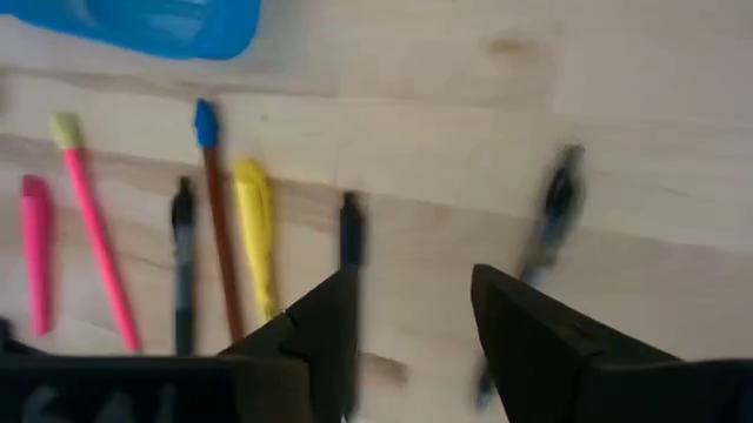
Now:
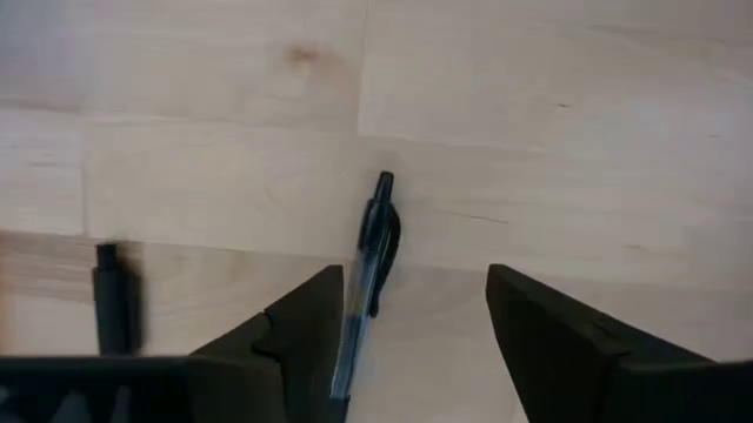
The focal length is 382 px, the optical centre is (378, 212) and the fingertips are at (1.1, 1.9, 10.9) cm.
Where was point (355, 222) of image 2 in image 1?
[543, 187]
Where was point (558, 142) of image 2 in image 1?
out of view
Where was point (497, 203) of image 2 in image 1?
[677, 177]
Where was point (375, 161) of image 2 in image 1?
[564, 135]
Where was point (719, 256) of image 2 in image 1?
out of view
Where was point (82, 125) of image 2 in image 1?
[337, 105]
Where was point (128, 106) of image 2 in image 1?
[368, 90]
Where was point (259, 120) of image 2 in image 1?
[465, 101]
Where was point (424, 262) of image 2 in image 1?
[601, 226]
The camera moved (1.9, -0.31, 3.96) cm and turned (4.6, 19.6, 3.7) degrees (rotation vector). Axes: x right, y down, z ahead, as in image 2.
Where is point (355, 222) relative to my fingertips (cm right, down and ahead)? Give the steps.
In image 1: (543, 187)
Lens distortion: small
Without the rotation = (543, 187) rotated by (-4.6, -19.6, -3.7) degrees = (402, 213)
Disparity in x = 402 - 355 = 47 px
Pixels from centre = 402 - 378 = 24 px
Depth = (focal length · move right - pixels from centre · move ahead) / disparity = (382 · 1.9 - 24 · 3.96) / 47 = (725.8 - 95.04) / 47 = 630.76 / 47 = 13.4 cm
Right of the camera = (x - centre x) · depth / focal length = (355 - 378) · 13.4 / 382 = -0.8 cm
Down from the camera = (y - centre y) · depth / focal length = (222 - 212) · 13.4 / 382 = 0.4 cm
Offset = (right, down, depth) - fingertips = (-0.8, 0.4, 13.4) - (1.1, 1.9, 10.9) = (-1.9, -1.5, 2.5) cm
If I closed now, would that point be between the fingertips? no
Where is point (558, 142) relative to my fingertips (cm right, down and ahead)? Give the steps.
In image 1: out of view, so can't triangulate
Depth ≈ 14.0 cm
Right of the camera = (x - centre x) · depth / focal length = (558 - 378) · 14.0 / 382 = 6.6 cm
Down from the camera = (y - centre y) · depth / focal length = (142 - 212) · 14.0 / 382 = -2.6 cm
Offset = (right, down, depth) - fingertips = (6.6, -2.6, 14.0) - (1.1, 1.9, 10.9) = (5.5, -4.5, 3.1) cm
If I closed now, would that point be between the fingertips? no
